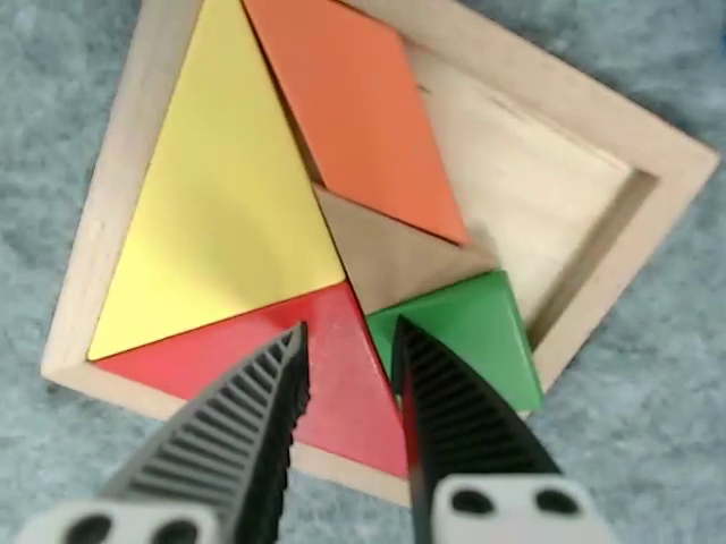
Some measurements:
### I'm wondering how far the spot at column 453, row 285 is from the wooden tray at pixel column 669, row 170.
About 49 mm, straight-line.

### The wooden tray at pixel column 669, row 170 is how far from the camera?
Its depth is about 102 mm.

### what is distance of the spot at column 690, row 418 to the camera
Roughly 134 mm.

### How much distance separates the camera from the spot at column 453, row 285?
Approximately 121 mm.

### What's the camera's distance to the spot at column 172, row 372?
Around 137 mm.

### the camera and the spot at column 380, row 354 less than 300 mm apart? Return a boolean.
true

